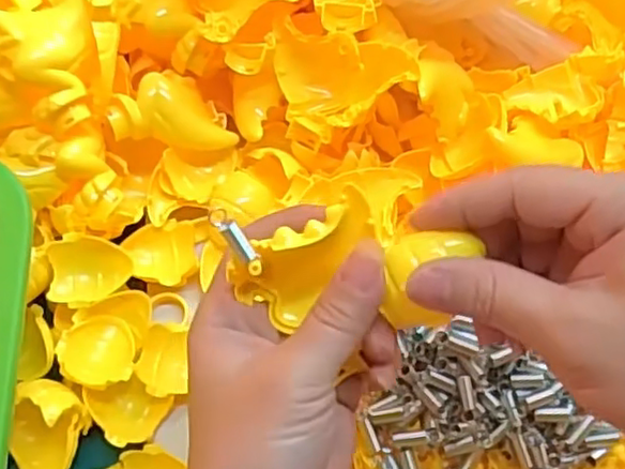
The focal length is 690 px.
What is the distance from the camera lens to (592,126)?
0.416m

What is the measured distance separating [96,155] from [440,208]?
0.731 ft

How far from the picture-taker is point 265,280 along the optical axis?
0.272 m

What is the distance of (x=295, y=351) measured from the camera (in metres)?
0.235

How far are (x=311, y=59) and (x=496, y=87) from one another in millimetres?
114

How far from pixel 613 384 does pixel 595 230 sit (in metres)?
0.047

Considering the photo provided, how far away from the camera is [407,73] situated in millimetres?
370

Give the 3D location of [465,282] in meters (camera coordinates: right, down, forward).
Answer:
(0.050, 0.016, 0.229)

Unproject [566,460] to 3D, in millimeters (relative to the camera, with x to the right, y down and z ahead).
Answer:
(120, 107, 326)

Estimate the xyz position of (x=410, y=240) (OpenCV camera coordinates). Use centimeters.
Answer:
(3.5, 0.2, 24.6)

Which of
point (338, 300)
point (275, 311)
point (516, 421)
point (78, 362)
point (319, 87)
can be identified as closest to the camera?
point (338, 300)

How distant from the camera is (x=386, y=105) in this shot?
41.7 cm

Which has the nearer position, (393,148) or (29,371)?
(29,371)

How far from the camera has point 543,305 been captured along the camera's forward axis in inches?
8.47

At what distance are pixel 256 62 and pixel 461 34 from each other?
146 mm

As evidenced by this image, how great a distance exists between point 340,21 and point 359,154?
0.075 m

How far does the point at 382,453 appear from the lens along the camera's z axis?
32.1 cm

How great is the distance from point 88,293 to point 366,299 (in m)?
0.197

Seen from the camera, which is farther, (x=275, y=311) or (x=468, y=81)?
(x=468, y=81)

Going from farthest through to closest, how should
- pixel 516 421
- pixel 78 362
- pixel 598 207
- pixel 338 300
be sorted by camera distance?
pixel 78 362
pixel 516 421
pixel 338 300
pixel 598 207

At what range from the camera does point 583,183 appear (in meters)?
0.215

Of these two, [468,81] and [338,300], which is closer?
[338,300]

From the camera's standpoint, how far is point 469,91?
1.324 feet
